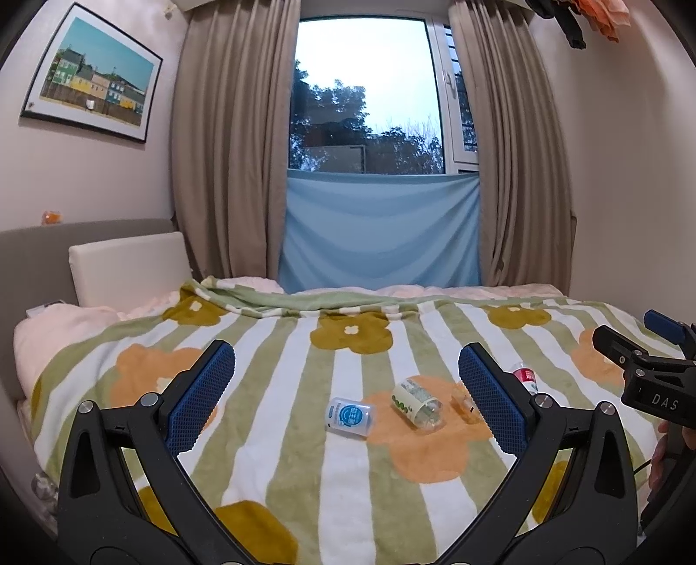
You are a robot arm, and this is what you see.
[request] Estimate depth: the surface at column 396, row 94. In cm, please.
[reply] ~137.0 cm
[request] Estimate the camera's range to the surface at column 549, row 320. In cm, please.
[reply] ~79.9 cm
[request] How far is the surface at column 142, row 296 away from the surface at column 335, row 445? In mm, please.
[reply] ~952 mm
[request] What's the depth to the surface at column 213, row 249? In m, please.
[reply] ~1.274 m
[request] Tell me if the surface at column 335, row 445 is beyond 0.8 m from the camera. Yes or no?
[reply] no
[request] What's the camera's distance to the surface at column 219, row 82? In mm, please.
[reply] ~1197 mm
